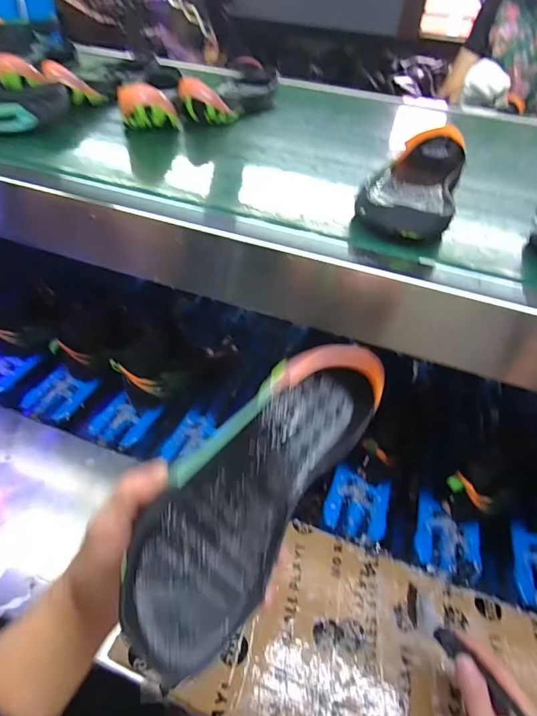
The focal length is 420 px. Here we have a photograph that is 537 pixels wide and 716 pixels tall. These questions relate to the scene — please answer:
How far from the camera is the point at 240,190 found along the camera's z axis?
0.533 m

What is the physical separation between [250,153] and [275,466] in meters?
0.441

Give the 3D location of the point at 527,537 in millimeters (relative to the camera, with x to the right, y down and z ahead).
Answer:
(401, 278, 654)

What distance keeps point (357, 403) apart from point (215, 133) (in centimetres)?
52.3

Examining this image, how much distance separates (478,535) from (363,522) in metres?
0.179

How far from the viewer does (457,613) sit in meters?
0.526

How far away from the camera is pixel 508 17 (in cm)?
111.4

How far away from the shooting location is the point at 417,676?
18.68 inches

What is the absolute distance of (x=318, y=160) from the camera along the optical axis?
1.858ft

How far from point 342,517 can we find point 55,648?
1.449 feet

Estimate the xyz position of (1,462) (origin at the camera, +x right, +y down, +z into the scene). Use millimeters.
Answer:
(-399, 156, 630)

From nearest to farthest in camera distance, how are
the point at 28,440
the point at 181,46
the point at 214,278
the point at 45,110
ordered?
the point at 45,110
the point at 28,440
the point at 214,278
the point at 181,46

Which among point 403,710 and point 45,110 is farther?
point 45,110

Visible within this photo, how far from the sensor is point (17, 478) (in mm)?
626

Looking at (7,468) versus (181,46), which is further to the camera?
(181,46)

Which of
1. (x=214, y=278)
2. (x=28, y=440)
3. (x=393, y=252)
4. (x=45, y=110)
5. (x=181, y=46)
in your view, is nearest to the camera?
(x=393, y=252)

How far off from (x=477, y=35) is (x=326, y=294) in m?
1.119

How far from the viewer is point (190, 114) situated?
63.8 centimetres

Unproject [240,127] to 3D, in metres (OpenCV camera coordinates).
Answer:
(-0.044, -0.363, 0.663)

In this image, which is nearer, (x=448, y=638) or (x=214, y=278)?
(x=448, y=638)

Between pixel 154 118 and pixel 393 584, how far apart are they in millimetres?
704

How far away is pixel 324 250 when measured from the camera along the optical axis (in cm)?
40.4

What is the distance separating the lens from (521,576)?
1.996 feet
